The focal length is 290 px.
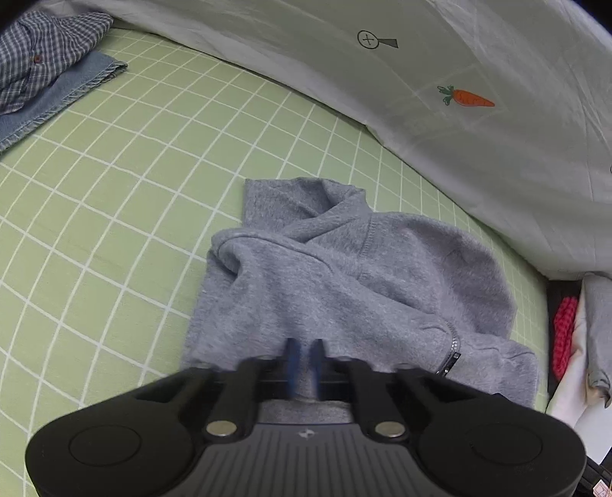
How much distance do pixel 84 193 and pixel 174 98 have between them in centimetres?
15.3

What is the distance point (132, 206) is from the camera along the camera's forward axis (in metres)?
0.197

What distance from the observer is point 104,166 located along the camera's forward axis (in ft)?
0.637

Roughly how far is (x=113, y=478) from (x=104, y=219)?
212 mm

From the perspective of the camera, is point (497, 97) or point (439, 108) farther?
point (439, 108)

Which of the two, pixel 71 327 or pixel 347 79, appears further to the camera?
pixel 347 79

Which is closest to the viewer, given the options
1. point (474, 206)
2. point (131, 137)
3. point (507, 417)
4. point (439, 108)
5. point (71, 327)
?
point (507, 417)

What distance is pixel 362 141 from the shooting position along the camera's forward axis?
0.352 meters

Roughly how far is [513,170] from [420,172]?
14.9 centimetres

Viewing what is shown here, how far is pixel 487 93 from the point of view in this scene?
23.2cm

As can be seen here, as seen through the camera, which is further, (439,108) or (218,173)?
(439,108)

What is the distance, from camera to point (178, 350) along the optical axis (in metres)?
0.182

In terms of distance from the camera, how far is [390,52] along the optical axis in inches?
9.55

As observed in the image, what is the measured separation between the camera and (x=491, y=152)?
0.305 m

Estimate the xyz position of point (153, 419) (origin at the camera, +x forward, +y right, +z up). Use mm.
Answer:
(58, -39, -36)

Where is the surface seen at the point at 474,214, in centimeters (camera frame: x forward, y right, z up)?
(41.0, 28.4, 10.7)

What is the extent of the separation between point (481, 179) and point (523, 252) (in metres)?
0.208

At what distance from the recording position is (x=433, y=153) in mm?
356

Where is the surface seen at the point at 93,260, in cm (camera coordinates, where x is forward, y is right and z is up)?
(17.1, -16.2, 1.3)

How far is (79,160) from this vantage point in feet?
0.602

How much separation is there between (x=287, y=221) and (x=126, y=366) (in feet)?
0.572

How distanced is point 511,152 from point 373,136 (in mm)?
205

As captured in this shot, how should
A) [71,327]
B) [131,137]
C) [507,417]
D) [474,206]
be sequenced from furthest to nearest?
1. [474,206]
2. [131,137]
3. [71,327]
4. [507,417]
